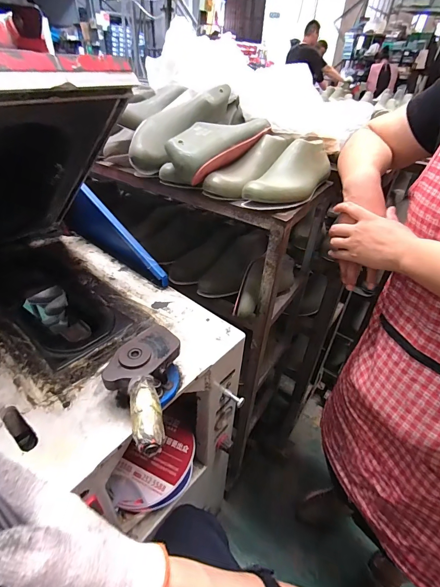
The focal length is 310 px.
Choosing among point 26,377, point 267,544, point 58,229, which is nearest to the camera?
point 26,377

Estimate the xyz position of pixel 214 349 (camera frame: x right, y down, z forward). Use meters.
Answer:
(-0.010, 0.096, 0.540)

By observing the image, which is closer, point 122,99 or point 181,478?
point 122,99

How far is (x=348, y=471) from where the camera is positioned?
667 mm

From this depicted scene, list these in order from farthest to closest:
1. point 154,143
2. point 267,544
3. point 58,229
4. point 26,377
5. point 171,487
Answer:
point 267,544 → point 58,229 → point 171,487 → point 154,143 → point 26,377

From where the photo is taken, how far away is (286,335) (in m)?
0.943

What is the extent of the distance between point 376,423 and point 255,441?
2.224 ft

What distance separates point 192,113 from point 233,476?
1.107 m

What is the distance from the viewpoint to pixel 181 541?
649 millimetres

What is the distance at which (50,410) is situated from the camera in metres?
0.438

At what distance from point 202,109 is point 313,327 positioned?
2.100ft

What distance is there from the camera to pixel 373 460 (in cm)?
58.4

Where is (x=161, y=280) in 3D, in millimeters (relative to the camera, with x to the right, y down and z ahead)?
(-125, -29, 653)

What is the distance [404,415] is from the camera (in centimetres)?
46.2

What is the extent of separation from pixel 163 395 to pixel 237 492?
86.2 centimetres

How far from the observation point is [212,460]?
0.755 m

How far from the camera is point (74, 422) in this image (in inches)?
16.79

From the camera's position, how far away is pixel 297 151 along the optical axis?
0.560 metres

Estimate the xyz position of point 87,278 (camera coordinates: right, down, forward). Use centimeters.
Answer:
(-29.0, -3.3, 67.4)

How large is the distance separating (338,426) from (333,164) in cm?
57.9

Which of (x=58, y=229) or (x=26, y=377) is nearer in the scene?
(x=26, y=377)

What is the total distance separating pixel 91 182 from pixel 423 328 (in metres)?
1.105

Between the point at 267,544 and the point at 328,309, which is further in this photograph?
the point at 267,544
